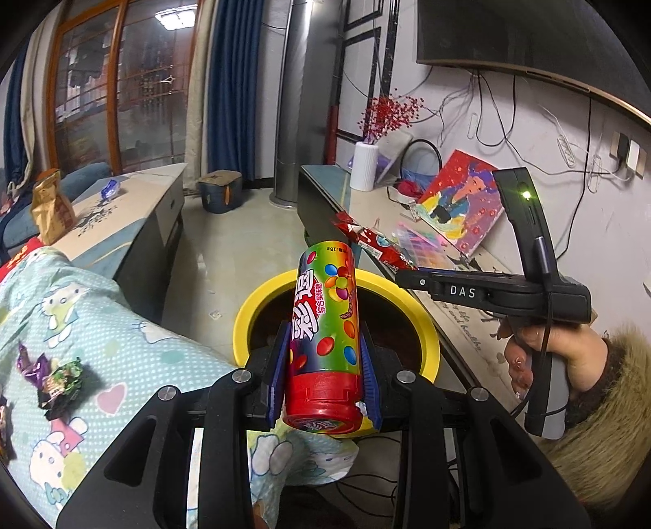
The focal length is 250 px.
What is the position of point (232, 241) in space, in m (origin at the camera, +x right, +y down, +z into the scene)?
(-0.519, -0.145, 1.366)

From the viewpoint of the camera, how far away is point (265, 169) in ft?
6.475

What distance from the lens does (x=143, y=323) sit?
216mm

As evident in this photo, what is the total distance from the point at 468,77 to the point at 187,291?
1.435 metres

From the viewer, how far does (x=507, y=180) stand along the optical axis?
12.6 centimetres

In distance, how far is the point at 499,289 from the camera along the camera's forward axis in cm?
12.3

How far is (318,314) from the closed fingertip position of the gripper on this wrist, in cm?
3.2

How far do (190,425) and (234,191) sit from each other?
5.795ft

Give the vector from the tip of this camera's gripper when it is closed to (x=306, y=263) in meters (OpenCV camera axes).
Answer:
(-0.008, -0.036, -0.001)

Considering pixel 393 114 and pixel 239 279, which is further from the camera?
pixel 239 279

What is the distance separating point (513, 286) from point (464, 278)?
0.117 ft

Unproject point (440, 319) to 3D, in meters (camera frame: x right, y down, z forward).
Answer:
(0.229, 0.103, 0.444)

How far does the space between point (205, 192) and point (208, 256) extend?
23.45 inches

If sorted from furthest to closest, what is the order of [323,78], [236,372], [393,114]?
[323,78]
[393,114]
[236,372]

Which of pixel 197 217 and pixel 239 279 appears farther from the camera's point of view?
pixel 197 217

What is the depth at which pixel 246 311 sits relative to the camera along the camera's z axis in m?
0.318

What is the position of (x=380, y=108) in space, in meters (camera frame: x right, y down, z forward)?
(0.226, -0.635, 0.834)

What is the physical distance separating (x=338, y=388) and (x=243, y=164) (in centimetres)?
204.4

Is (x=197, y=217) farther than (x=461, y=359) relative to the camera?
Yes

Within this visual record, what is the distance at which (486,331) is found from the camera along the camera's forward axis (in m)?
0.420

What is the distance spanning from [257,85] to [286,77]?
14.65 inches

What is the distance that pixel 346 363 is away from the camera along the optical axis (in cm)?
9.0

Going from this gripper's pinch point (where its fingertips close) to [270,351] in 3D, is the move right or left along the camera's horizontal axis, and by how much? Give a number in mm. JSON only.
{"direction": "left", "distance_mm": 21}

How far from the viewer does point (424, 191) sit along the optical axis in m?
0.890

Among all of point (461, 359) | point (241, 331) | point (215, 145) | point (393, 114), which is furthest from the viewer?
point (215, 145)

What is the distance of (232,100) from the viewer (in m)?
1.435

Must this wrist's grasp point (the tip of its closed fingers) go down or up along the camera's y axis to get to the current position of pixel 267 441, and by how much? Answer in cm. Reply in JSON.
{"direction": "down", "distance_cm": 9.5}
